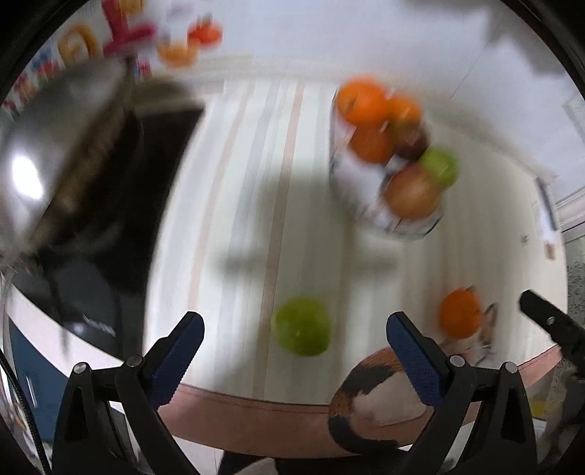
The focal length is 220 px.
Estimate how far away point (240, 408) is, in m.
0.20
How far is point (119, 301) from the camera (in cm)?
21.9
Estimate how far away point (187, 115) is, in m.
0.29
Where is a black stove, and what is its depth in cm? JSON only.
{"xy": [106, 291], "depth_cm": 22.0}
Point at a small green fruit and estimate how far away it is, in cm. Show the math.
Location: (301, 325)
Endpoints: (271, 326), (330, 326)
Size in the image = 330 − 271 = 59 px
True size ≈ 5.5 cm
Depth = focal length × true size ÷ size in the image = 220 × 5.5 ÷ 59 = 20.5 cm
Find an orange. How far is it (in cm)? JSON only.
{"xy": [460, 310], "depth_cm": 20.0}
